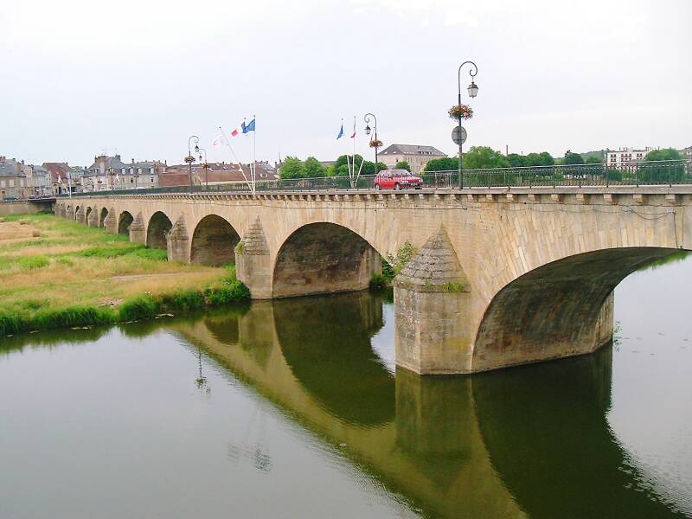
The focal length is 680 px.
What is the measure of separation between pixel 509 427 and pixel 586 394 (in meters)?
3.07

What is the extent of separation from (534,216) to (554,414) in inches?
212

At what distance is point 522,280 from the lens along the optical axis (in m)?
18.0

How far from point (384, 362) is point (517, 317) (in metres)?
5.35

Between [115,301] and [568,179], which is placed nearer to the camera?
[568,179]

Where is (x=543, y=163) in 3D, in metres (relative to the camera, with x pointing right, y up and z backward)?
(14.96, 7.30, -51.50)

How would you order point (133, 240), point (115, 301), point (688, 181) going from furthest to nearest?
point (133, 240) → point (115, 301) → point (688, 181)

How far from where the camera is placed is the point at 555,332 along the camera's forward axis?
21.2 meters

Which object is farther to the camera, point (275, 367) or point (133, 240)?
point (133, 240)

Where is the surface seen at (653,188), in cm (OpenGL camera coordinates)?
(607, 141, -1342)

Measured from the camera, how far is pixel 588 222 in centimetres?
1493

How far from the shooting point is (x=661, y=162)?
46.1 ft

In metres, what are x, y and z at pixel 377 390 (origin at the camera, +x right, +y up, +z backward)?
(0.95, -3.93, -20.39)

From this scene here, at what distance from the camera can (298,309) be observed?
107 feet

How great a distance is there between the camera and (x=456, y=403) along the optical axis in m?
18.7

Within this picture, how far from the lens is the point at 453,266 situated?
65.1 ft

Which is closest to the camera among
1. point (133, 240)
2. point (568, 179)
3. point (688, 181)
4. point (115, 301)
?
point (688, 181)

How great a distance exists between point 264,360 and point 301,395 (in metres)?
4.55

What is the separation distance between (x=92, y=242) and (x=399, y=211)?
44.2 meters

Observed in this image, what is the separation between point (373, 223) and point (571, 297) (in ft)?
25.3

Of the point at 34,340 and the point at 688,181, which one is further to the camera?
the point at 34,340

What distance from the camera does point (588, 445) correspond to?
632 inches

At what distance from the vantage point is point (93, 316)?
1172 inches
